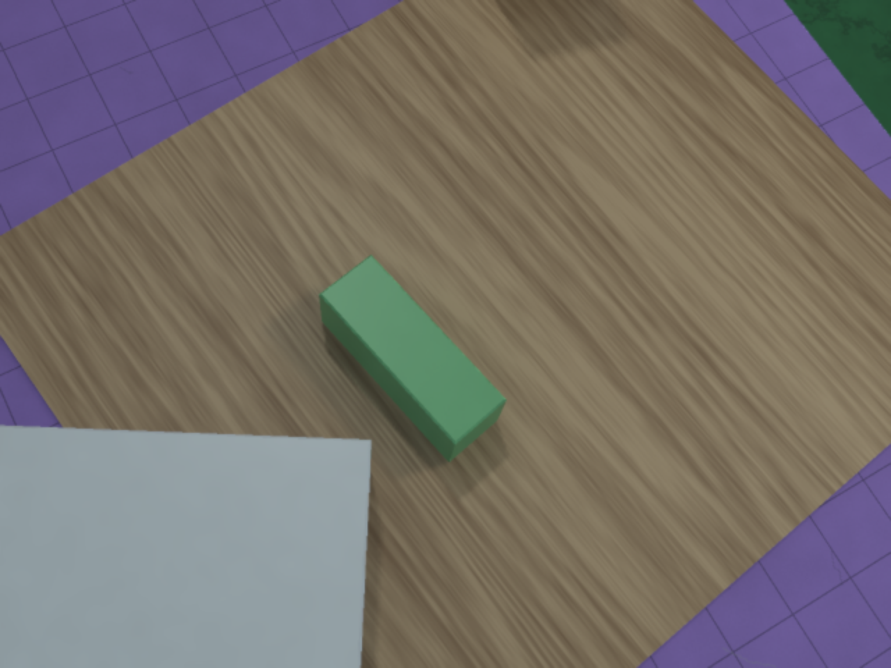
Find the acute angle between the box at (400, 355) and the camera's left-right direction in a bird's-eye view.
Around 48 deg.

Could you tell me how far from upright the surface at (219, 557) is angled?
Around 90 deg.

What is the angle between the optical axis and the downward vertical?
Around 21 deg.

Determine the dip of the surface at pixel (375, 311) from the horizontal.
Around 0 deg.

